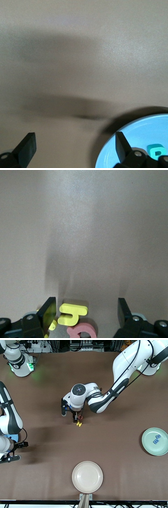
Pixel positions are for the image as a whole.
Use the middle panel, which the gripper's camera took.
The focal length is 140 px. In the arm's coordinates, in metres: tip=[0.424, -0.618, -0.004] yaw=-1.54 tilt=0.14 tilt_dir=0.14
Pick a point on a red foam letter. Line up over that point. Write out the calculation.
Red foam letter: at (82, 332)
Where the gripper would land: (86, 306)
Offset right in the image ≈ -0.007 m
Offset up in the image ≈ -0.033 m
Image right, in the arm's axes = (cos(yaw), sin(yaw)) = (cos(-1.54), sin(-1.54)) = (0.031, -1.000)
Image up, in the arm's axes = (-sin(yaw), cos(yaw)) = (1.000, 0.031)
Move = offset right × image right + offset up × image up = -0.007 × (0.031, -1.000) + (-0.033) × (1.000, 0.031) = (-0.033, 0.006) m
New position = tip + move = (0.424, -0.618) + (-0.033, 0.006) = (0.391, -0.612) m
Distance to move = √((-0.033)² + 0.006²) = 0.034 m
Lined up to begin with (within 0.02 m)? 0.034 ≥ 0.02, so no
